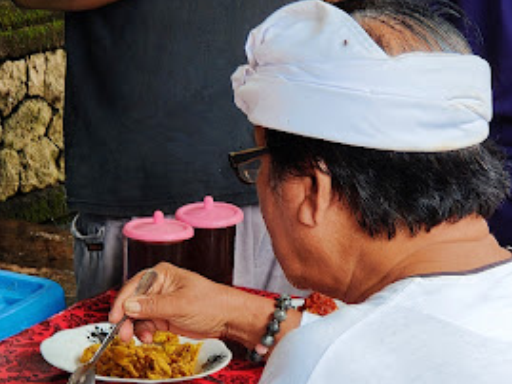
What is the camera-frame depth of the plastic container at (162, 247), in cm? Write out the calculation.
Edges: (123, 235), (193, 235)
Real span across the view ≈ 13.6 cm
Span in pixels = 193 − 123 = 70 px
Focal length ≈ 1330 px
Depth = focal length × real span / span in pixels = 1330 × 13.6 / 70 = 258.4 cm
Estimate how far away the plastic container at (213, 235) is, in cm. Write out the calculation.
Edges: (209, 196), (210, 280)
Real span across the view ≈ 16.5 cm
Span in pixels = √((210 − 209)² + (280 − 196)²) = 84 px
Depth = focal length × real span / span in pixels = 1330 × 16.5 / 84 = 261.2 cm
